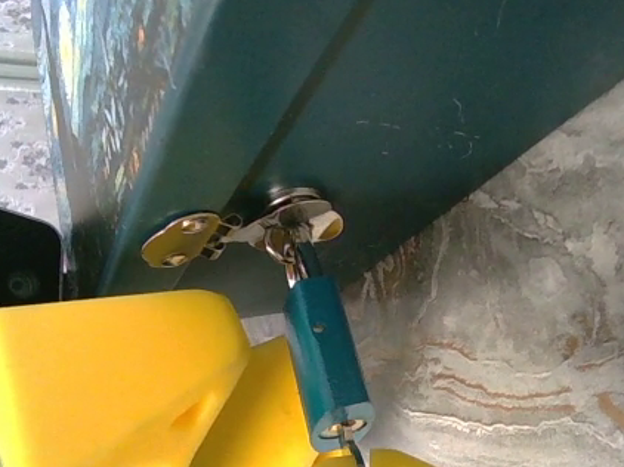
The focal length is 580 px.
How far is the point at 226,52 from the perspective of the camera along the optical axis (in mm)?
71

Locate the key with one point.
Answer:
[358, 448]

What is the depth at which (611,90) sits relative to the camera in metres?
0.099

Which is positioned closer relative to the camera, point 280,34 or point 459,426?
point 280,34

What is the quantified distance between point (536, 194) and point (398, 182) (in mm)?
28

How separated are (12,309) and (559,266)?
9.6 cm

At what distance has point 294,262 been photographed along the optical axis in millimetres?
110

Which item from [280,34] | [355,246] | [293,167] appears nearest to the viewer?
[280,34]

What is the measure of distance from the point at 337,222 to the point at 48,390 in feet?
0.200

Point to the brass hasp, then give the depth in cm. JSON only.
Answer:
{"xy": [237, 229], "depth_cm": 11.4}

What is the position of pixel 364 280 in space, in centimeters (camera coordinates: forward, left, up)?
(17.1, -1.6, -1.4)

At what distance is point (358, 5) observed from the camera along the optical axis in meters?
0.068

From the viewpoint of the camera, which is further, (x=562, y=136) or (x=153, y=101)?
(x=562, y=136)

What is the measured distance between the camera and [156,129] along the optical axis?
0.085 metres

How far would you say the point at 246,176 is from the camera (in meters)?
0.099

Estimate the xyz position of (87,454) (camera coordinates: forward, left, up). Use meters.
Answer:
(0.078, 0.030, -0.030)

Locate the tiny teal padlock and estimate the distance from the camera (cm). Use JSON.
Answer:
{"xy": [326, 352], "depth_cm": 9.8}

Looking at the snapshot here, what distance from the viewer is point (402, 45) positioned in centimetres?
7.7

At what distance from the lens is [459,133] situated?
10.3cm

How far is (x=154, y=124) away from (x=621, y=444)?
96 mm
